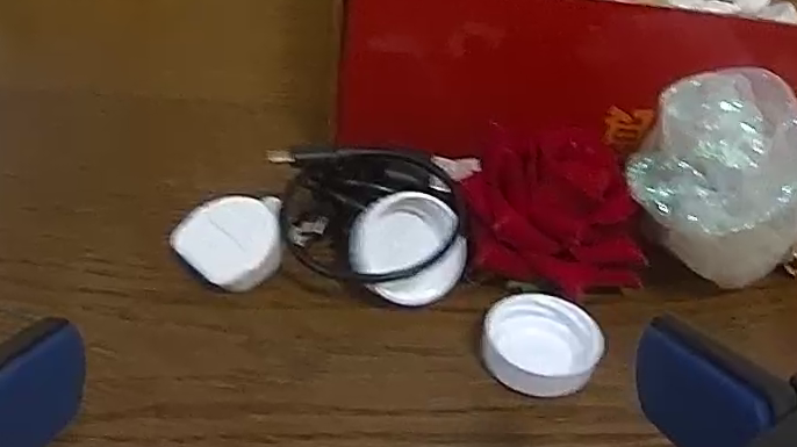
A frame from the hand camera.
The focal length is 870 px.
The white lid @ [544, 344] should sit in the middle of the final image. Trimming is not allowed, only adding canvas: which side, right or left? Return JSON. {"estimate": "right"}
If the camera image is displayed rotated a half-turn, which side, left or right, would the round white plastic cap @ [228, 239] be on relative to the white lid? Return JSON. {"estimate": "right"}
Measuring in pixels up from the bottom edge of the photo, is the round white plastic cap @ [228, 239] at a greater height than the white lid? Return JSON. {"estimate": "yes"}
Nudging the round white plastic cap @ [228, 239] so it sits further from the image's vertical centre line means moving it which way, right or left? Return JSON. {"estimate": "left"}
